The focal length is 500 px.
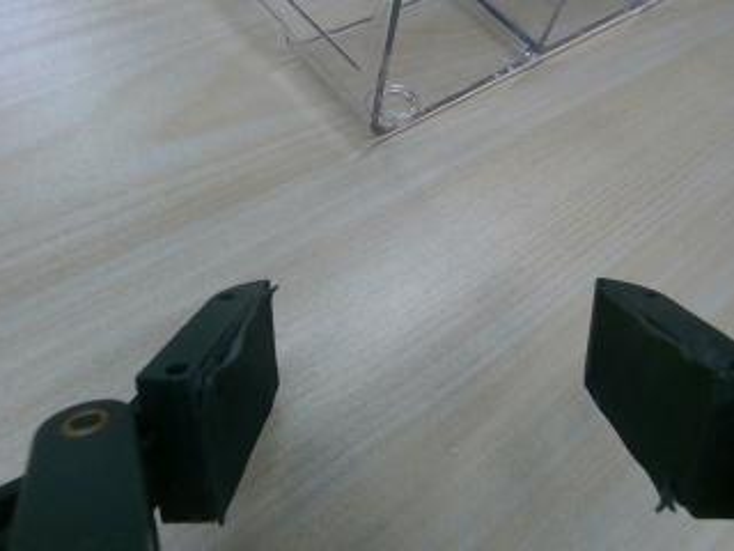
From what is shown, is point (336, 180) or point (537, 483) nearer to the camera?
point (537, 483)

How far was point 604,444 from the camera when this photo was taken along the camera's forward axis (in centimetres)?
12.6

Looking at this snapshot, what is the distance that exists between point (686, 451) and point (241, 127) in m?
0.143

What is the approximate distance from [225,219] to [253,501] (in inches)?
2.93

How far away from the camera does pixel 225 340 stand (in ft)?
0.252

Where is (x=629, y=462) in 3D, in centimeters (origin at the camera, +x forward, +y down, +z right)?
(12.5, 4.9, 6.8)

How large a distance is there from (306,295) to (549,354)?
6.9 cm

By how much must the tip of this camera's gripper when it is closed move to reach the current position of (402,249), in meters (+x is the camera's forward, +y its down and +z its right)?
(0.033, -0.015, -0.005)

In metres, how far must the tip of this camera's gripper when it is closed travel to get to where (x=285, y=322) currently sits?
0.041

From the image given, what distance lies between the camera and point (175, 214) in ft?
0.463

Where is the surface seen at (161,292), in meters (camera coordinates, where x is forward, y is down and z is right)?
(0.130, 0.004, -0.052)

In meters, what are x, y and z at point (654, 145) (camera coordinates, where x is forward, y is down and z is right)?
(0.182, -0.049, 0.109)

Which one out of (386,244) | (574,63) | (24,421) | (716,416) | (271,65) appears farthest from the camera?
(574,63)

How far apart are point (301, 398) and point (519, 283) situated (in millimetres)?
71

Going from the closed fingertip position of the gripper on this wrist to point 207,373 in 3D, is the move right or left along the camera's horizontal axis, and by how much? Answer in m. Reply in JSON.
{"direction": "left", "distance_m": 0.038}

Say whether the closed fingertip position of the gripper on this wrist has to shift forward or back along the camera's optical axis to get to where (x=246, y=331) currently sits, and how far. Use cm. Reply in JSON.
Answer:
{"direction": "back", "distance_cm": 3.2}

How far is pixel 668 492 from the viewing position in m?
0.073

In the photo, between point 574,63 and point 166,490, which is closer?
point 166,490

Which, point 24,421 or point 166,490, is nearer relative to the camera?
point 166,490

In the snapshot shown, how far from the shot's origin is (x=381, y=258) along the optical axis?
14.4 centimetres

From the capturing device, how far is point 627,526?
0.386 feet

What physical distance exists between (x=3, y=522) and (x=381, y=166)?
127 mm

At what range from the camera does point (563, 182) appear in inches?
6.55

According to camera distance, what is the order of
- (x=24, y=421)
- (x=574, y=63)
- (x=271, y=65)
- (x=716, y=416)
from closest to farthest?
(x=716, y=416) → (x=24, y=421) → (x=271, y=65) → (x=574, y=63)

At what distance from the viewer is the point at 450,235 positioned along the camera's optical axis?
0.150 m

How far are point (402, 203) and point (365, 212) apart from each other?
12 millimetres

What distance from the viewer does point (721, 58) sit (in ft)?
0.704
